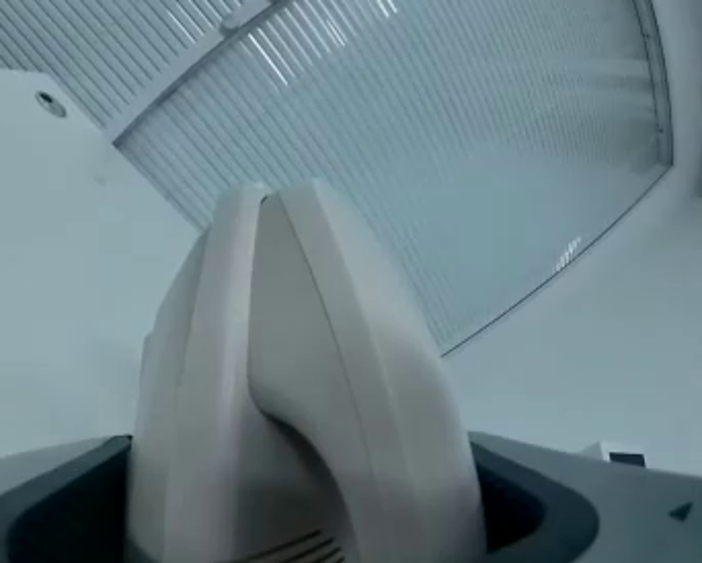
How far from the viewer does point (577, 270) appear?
1.04 meters

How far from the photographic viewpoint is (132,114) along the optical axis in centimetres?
45.2

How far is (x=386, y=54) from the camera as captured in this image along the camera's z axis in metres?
0.58

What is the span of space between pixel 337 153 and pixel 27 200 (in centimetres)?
56.8

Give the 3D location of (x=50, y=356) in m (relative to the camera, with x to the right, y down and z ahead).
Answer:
(-0.230, 0.059, 0.169)

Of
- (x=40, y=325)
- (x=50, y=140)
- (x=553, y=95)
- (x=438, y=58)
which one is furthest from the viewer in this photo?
(x=553, y=95)

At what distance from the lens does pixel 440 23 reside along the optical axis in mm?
575

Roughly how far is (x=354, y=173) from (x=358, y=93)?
0.569 feet

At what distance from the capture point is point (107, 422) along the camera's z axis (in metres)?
0.19

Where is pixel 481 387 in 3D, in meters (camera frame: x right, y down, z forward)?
(0.432, 0.341, 0.972)

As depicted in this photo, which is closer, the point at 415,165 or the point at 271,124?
the point at 271,124

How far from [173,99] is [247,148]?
0.18m

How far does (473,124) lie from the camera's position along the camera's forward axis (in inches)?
27.99

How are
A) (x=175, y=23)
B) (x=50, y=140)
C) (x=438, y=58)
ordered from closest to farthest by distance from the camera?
(x=50, y=140), (x=175, y=23), (x=438, y=58)

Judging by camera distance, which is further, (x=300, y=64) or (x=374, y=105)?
(x=374, y=105)

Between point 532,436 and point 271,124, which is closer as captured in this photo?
point 271,124

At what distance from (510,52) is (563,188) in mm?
448

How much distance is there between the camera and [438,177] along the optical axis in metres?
0.75

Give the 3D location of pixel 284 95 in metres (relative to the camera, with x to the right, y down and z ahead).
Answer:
(-0.124, -0.377, 0.560)

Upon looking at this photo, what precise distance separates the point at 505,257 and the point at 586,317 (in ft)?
1.25

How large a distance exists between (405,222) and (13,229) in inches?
29.69

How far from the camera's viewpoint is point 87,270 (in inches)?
10.22

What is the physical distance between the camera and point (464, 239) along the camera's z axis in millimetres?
863
